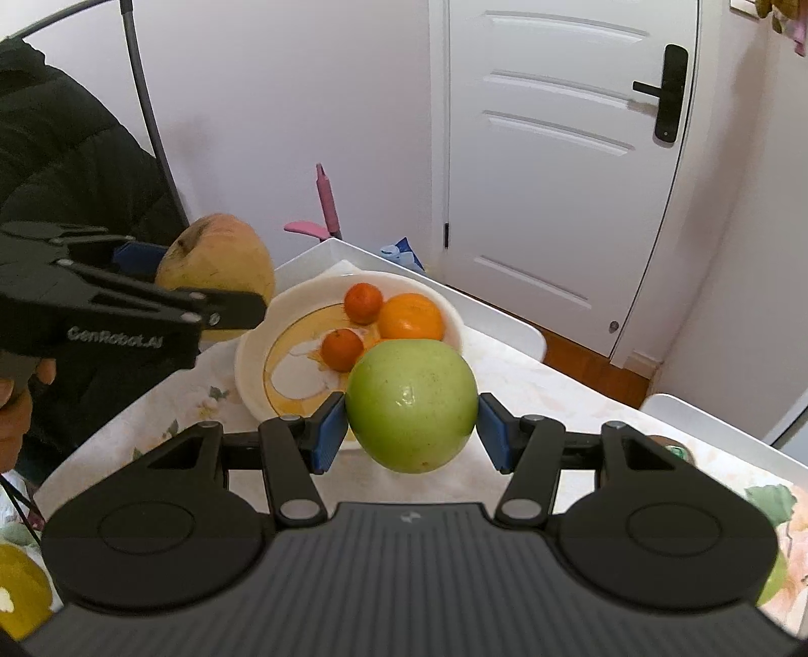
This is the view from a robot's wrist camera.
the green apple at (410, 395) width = 45 mm
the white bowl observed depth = 377 mm
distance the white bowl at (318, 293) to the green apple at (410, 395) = 280 mm
